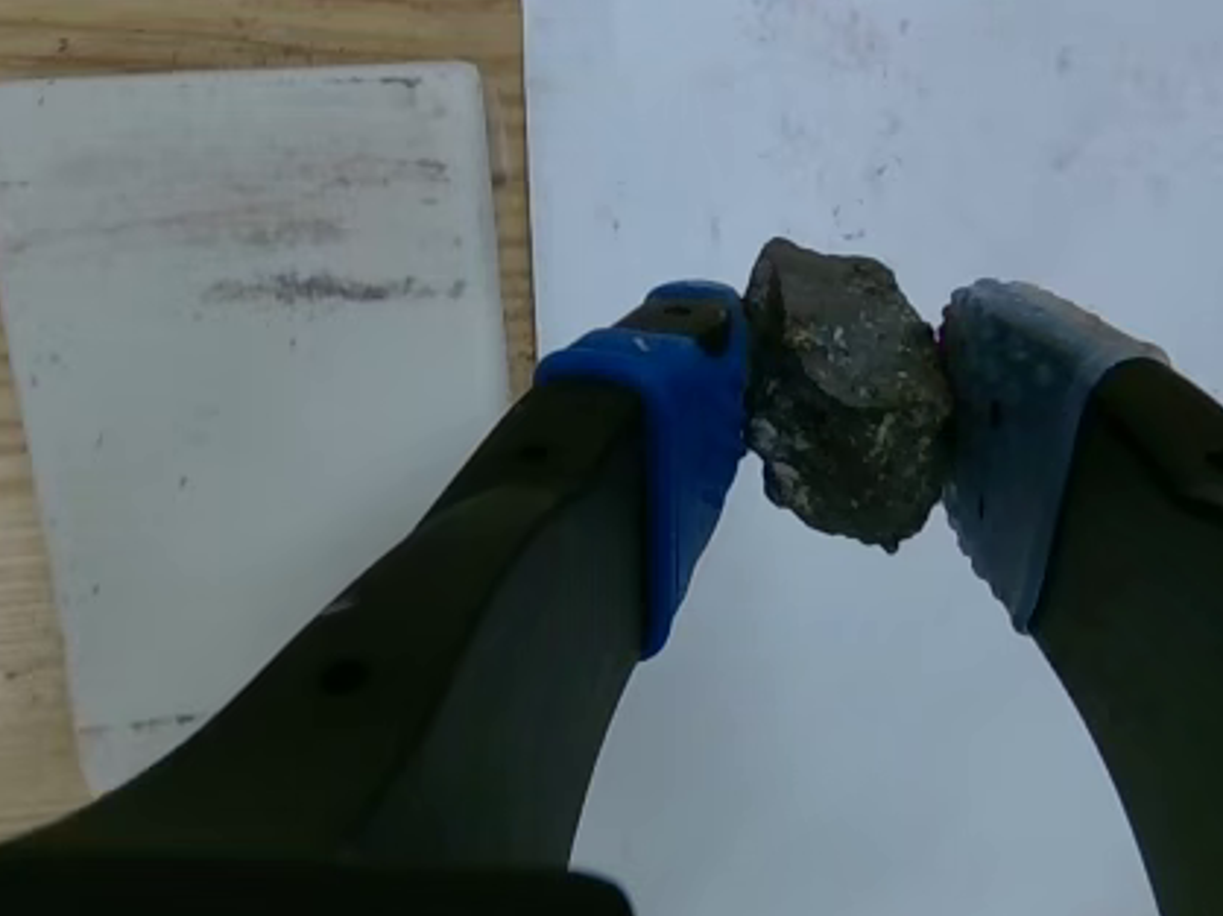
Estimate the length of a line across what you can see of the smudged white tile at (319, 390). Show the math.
Real size ≈ 6.5 cm
Edges: (29, 441), (504, 359)
Apparent size = √((504 − 29)² + (441 − 359)²) = 482 px
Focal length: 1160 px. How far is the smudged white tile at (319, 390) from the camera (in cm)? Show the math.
Distance from the camera = focal length × real size / apparent size = 1160 × 6.5 / 482 = 15.6 cm
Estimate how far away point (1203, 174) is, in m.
0.185
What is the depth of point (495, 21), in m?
0.162
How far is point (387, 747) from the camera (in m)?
0.071
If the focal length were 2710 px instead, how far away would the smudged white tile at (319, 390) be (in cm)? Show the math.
Distance from the camera = focal length × real size / apparent size = 2710 × 6.5 / 482 = 36.5 cm
